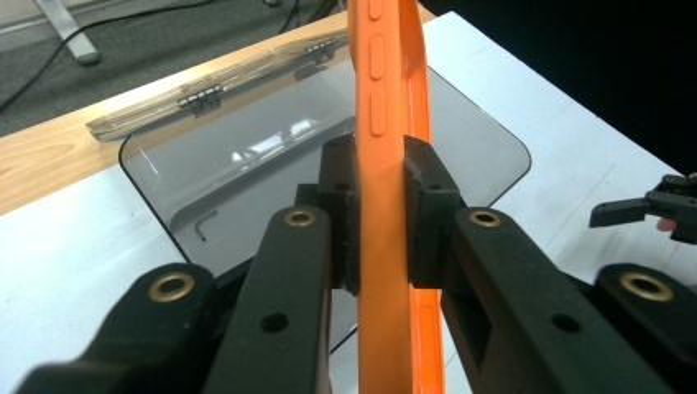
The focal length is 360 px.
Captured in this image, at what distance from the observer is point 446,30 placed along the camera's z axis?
1.627 feet

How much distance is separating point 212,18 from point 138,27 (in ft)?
0.861

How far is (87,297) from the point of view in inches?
9.77

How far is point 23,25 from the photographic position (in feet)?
3.852

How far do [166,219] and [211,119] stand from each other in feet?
0.364

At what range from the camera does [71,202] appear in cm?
28.1

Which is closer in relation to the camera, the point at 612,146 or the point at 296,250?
the point at 296,250

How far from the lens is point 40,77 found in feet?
3.543

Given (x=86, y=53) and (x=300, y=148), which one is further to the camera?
(x=86, y=53)

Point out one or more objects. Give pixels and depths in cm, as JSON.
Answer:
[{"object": "small hex key", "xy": [198, 227], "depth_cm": 28.6}]

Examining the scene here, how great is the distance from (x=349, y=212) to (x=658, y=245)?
1.371ft

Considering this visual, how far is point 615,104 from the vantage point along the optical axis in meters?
0.540

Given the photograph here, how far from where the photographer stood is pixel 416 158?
0.098 metres

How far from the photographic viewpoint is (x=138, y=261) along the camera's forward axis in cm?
26.7

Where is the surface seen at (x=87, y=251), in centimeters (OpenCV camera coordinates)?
(-19.4, 4.2, 26.4)

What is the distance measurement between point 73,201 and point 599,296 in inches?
13.54

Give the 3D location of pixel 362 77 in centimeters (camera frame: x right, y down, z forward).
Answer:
(0.5, -3.4, 10.3)

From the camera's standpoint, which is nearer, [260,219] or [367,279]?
[367,279]
